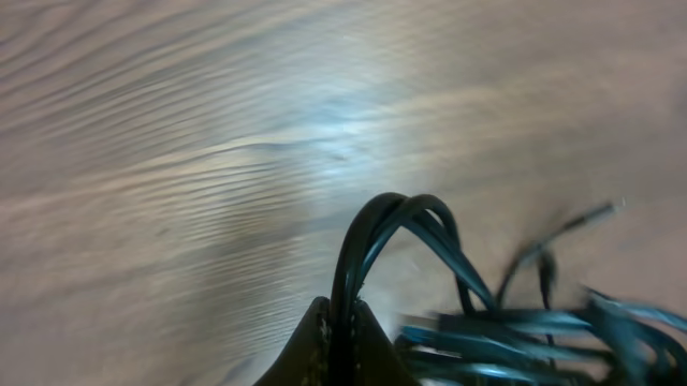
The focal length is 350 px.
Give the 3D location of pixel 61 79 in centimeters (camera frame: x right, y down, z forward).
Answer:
(-20.1, -8.1, 24.5)

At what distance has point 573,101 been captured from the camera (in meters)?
0.303

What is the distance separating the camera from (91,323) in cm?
25.2

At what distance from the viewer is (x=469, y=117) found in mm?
290

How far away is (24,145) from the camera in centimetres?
24.2

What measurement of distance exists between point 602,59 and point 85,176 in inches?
17.08

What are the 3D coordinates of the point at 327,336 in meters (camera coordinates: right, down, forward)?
(-0.004, 0.033, 0.080)

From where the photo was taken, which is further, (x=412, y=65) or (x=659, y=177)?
(x=659, y=177)

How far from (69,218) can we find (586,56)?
1.437ft

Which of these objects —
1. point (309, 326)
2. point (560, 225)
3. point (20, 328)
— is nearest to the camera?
point (309, 326)

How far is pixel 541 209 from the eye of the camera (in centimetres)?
30.2

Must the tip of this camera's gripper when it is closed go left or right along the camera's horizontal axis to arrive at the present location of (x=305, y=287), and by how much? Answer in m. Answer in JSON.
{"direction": "left", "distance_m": 0.030}

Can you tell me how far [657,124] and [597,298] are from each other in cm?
16.9

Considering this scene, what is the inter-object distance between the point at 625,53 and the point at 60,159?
18.53 inches

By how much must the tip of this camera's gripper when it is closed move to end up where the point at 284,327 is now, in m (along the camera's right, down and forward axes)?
(-0.046, 0.071, 0.177)

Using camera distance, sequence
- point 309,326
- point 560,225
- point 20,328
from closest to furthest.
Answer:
point 309,326, point 20,328, point 560,225

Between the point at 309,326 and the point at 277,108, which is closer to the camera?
the point at 309,326

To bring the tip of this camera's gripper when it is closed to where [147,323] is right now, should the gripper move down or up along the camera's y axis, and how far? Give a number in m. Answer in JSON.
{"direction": "down", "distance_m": 0.063}

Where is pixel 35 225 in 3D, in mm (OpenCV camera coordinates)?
(-219, 23, 245)

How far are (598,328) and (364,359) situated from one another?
34.0cm

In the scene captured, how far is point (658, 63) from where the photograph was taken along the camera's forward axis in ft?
1.034

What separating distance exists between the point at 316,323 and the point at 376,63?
24.2cm

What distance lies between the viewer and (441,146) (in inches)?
11.29

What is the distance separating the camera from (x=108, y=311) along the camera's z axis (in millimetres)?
253

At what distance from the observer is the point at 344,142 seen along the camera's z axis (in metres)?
0.275

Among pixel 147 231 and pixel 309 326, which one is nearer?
pixel 309 326

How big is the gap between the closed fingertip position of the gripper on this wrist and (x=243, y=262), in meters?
0.188
